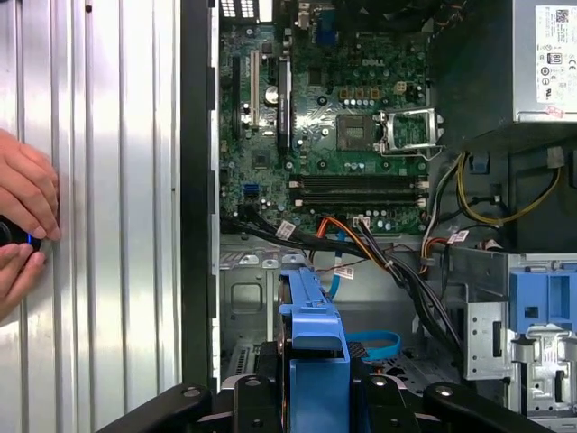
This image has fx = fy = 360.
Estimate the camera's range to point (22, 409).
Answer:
41.9 centimeters.
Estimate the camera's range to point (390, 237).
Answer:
42.4 centimeters.
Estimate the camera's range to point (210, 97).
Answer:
26.0 centimeters.
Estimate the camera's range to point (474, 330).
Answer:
27.6 centimeters.
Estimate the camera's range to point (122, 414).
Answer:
42.5 centimeters.
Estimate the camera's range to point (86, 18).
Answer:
42.5 centimeters.
